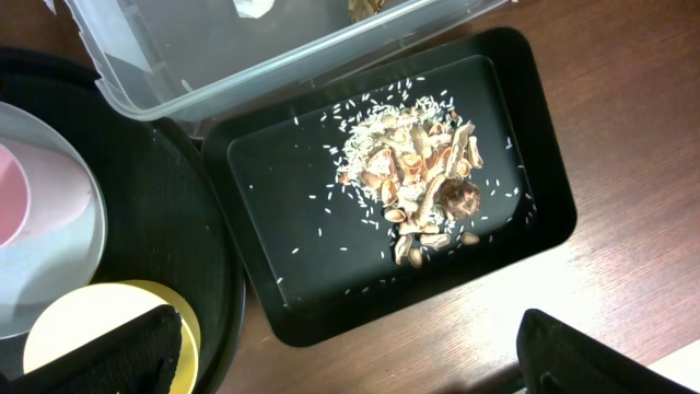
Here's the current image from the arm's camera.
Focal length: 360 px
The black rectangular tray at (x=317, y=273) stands 3.5 centimeters high.
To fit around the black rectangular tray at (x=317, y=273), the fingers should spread 19.7 centimeters.
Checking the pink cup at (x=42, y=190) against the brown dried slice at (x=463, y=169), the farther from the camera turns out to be the brown dried slice.
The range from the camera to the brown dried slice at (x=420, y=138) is 31.1 centimeters.
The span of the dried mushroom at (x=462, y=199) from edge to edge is 3.2 centimeters.
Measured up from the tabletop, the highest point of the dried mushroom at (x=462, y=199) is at 3.1 centimeters.
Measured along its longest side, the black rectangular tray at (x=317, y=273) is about 27.6 centimeters.
